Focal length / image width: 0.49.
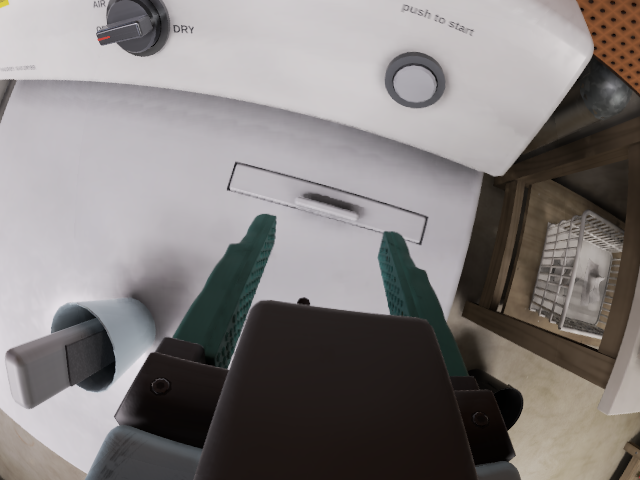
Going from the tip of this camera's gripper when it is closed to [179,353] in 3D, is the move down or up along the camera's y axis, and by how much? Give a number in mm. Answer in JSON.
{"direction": "down", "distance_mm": 30}

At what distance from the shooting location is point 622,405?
0.37m

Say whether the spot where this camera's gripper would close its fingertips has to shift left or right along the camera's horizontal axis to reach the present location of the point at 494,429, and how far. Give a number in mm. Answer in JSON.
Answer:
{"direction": "right", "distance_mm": 33}

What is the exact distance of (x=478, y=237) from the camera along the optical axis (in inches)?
48.36

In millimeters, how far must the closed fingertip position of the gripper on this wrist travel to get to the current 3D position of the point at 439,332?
88

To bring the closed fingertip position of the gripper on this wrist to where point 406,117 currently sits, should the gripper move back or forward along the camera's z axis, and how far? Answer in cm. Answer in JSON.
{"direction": "forward", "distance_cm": 6.2}

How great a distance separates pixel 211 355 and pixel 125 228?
287mm

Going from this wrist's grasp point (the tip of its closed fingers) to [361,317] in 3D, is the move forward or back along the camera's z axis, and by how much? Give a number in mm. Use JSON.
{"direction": "back", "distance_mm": 120}

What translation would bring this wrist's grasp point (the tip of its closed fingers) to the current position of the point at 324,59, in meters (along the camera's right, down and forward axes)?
(-0.001, -0.131, 0.036)

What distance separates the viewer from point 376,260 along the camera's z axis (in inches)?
11.74

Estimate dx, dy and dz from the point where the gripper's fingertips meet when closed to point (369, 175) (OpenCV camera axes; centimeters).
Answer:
(4.4, -6.1, 13.0)

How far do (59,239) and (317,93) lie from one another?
0.34 metres

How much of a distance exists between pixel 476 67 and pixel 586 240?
136.1 cm

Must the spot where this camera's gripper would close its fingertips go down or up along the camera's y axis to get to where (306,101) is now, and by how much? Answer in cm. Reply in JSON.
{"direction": "up", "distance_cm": 11.2}

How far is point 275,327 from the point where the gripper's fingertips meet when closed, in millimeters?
126

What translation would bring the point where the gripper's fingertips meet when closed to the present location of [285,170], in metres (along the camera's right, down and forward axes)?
(-0.038, -0.066, 0.128)

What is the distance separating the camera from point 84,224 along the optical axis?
293mm

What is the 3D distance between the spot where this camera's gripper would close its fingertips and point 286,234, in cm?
13.3

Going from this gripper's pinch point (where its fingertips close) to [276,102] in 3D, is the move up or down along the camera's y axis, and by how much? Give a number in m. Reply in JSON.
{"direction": "up", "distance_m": 0.115}

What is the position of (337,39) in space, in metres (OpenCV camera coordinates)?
(0.012, -0.140, 0.188)
